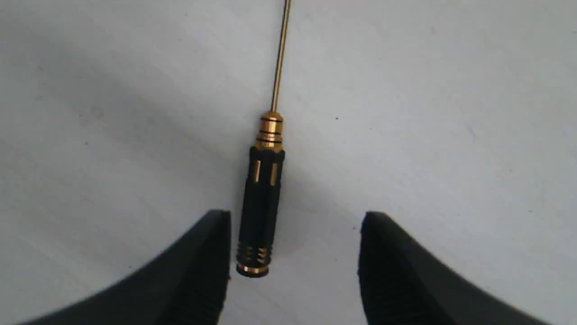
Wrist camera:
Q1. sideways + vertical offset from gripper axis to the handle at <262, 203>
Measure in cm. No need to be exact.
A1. 2 to the left; 3 down

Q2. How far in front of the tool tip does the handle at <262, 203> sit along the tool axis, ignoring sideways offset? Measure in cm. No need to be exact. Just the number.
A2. 8

